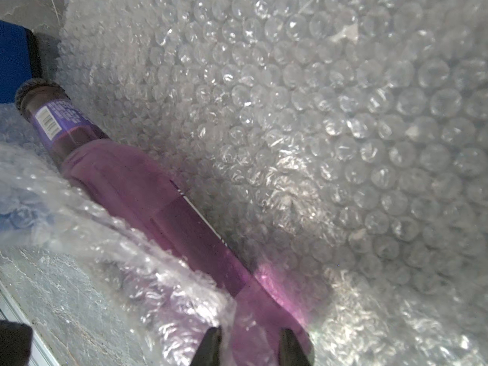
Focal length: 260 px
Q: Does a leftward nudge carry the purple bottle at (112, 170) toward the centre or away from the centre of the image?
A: away from the centre
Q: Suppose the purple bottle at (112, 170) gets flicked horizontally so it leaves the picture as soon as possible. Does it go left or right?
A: left
